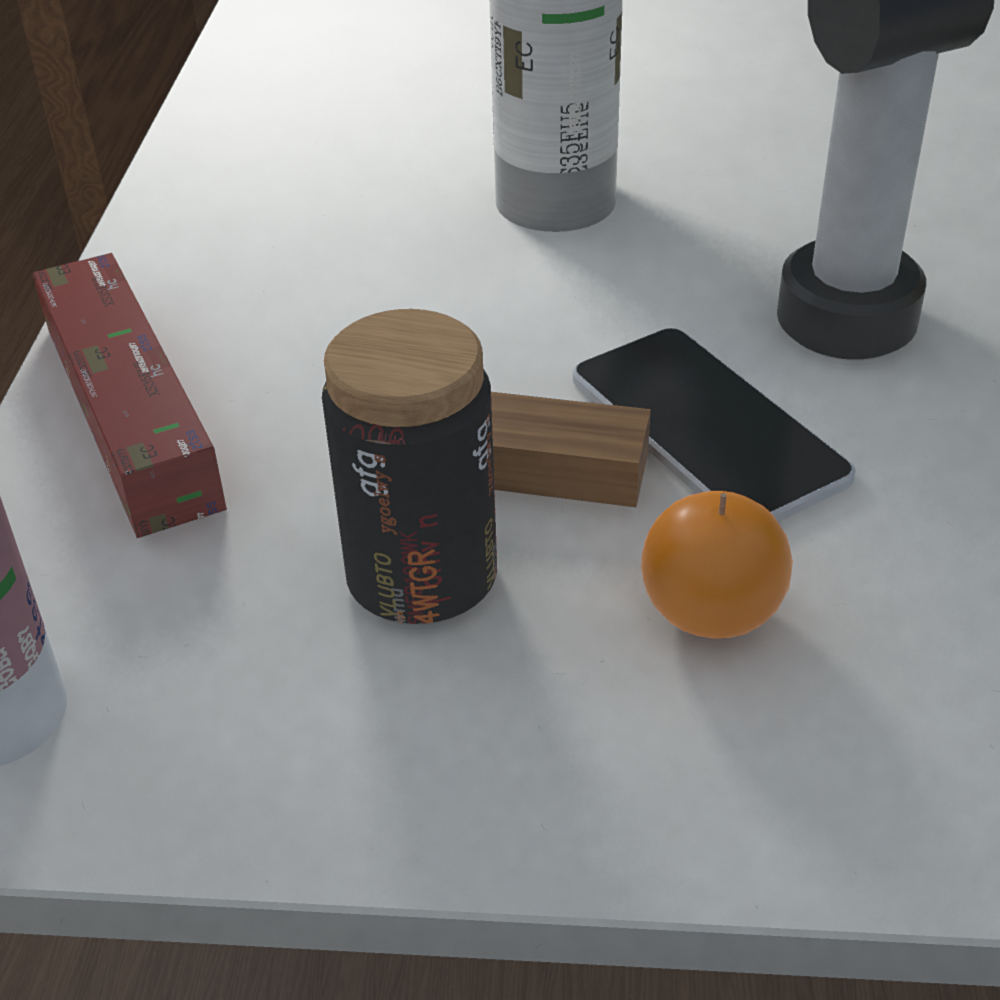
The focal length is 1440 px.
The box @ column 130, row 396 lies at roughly 0.698 m from the camera.
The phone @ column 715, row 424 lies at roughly 0.722 m from the camera.
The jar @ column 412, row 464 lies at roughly 0.567 m from the camera.
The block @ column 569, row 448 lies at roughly 0.680 m from the camera.
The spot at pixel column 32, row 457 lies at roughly 0.728 m from the camera.
